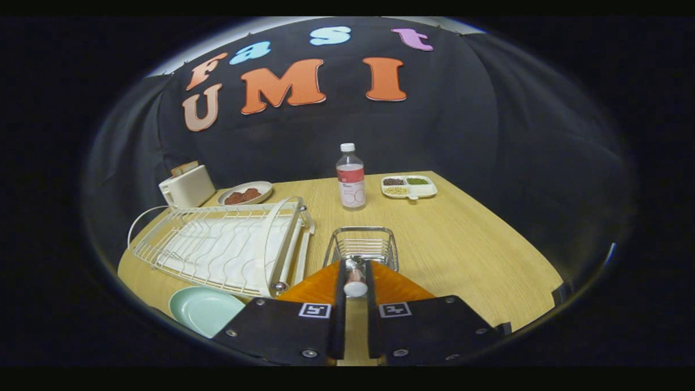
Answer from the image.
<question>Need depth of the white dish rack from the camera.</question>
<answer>About 32.3 centimeters.</answer>
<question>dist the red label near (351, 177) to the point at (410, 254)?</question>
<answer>Approximately 21.5 centimeters.</answer>
